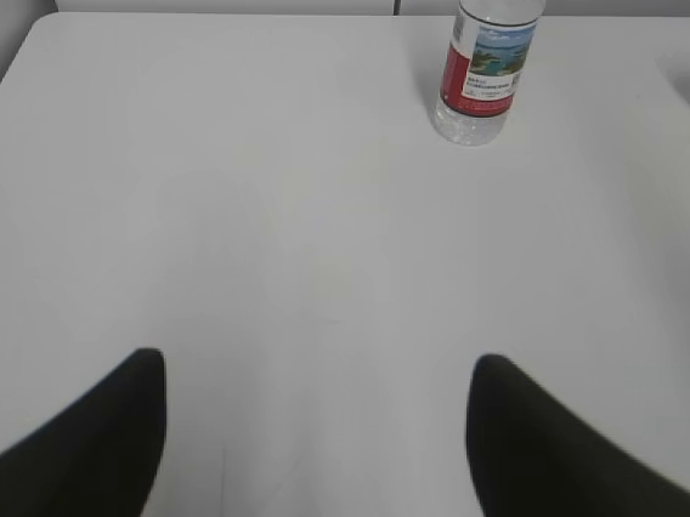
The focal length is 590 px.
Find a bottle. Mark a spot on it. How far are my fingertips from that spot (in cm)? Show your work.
Where the fingertips would meet: pixel (326, 386), depth ≈ 12.0 cm
Bottle: pixel (499, 11), depth ≈ 46.8 cm
Ahead = object depth - fingertip depth = 46.8 - 12.0 = 34.8 cm
Right of the fingertips ≈ 14.1 cm
Down from the fingertips ≈ -19.9 cm
Total distance = √(ahead² + right² + down²) = √(34.8² + 14.1² + (-19.9)²) = 42.5 cm
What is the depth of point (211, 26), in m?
0.699
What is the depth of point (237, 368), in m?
0.392
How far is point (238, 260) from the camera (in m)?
0.454
